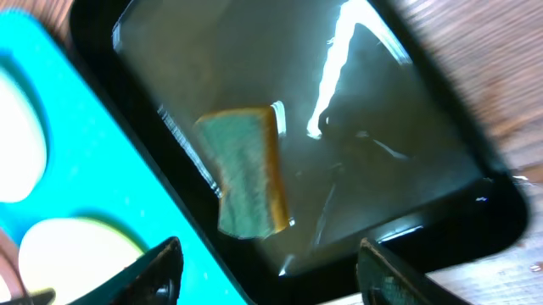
Gripper needs to go left or right to reach the black tray at (473,220)?

right

Suppose you drive the end effector forward by 2.9 cm. Would you still come up short of the black tray at (473,220)? (Y/N)

Y

